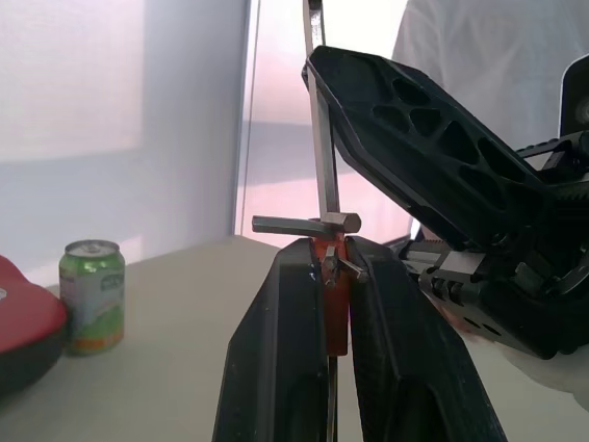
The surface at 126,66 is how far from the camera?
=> 77.9 cm.
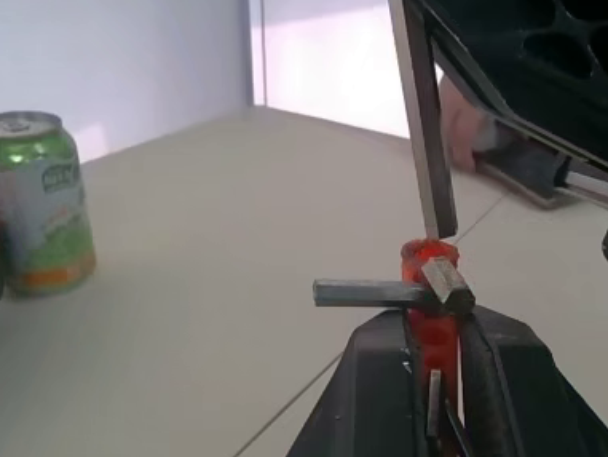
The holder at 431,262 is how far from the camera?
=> 9.1 cm.
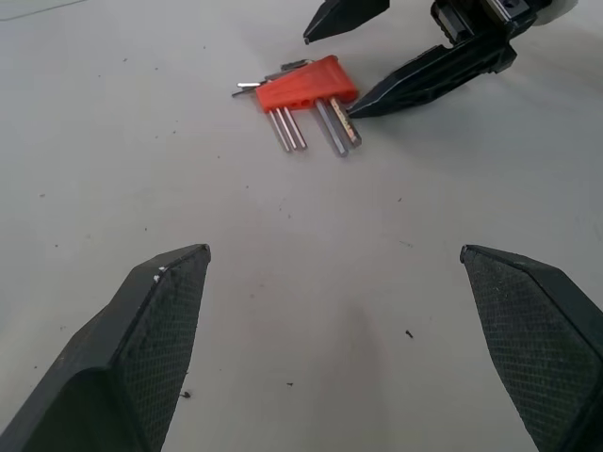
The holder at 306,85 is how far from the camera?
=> 20.5 cm.
